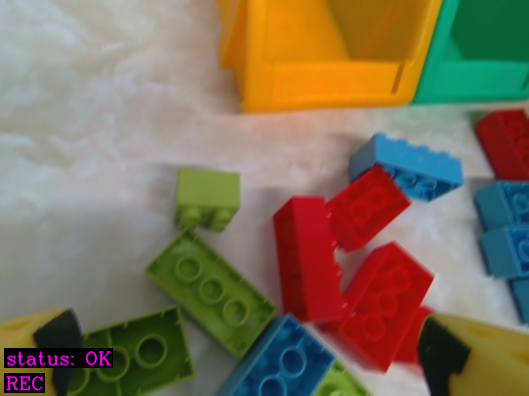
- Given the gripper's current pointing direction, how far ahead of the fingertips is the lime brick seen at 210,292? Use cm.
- ~6.9 centimetres
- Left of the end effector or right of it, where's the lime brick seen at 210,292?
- Left
